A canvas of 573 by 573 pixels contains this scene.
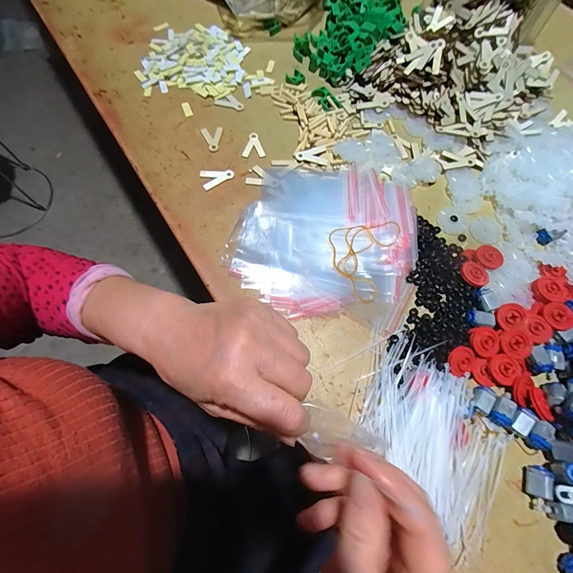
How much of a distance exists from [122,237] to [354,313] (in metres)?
1.12

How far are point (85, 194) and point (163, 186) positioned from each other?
1012 mm

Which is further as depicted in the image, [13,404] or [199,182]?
[199,182]

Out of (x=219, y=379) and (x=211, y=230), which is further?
(x=211, y=230)

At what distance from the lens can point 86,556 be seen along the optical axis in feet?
0.62

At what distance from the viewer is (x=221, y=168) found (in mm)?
418

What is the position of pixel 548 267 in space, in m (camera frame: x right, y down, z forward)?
(0.310, -0.021, 0.371)

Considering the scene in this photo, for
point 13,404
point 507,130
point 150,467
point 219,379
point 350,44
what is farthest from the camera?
point 350,44

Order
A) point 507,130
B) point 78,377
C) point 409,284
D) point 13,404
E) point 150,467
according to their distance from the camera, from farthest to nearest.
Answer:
point 507,130, point 409,284, point 150,467, point 78,377, point 13,404

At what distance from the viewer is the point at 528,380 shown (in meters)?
0.32

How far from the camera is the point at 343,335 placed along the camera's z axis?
34.2cm

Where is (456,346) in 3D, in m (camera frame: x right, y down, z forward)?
(0.179, 0.065, 0.323)

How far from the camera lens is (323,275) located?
1.189ft

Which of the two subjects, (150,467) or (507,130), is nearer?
(150,467)

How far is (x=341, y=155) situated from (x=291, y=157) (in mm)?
70

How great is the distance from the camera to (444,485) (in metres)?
0.28

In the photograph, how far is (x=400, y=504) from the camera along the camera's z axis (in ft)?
0.48

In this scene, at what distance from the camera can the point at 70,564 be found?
180 millimetres

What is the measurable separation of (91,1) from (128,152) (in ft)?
1.18

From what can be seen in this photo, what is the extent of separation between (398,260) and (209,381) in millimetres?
281

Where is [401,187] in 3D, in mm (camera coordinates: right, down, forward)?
(150, -129, 407)

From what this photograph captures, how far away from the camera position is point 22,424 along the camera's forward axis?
196 millimetres

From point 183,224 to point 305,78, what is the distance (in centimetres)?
30.9
